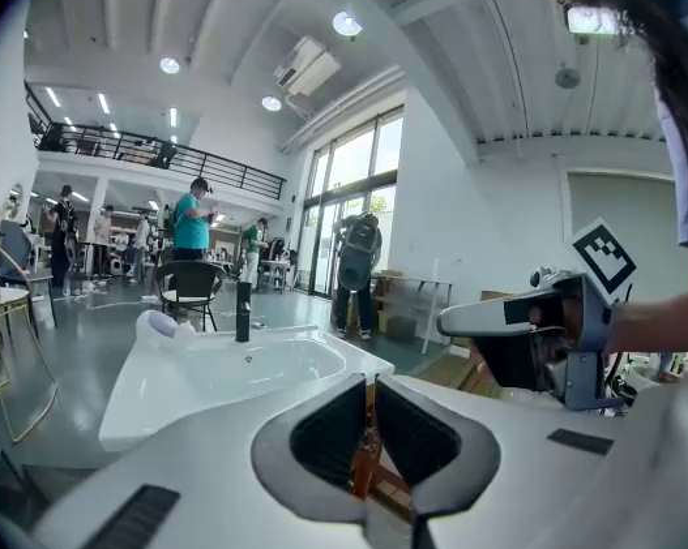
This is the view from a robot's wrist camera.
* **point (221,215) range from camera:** 5.7 m.
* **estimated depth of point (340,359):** 0.5 m.
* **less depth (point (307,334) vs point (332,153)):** Point (307,334).
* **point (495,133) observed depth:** 1.6 m.
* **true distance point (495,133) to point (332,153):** 4.2 m.
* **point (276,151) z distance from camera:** 5.6 m.
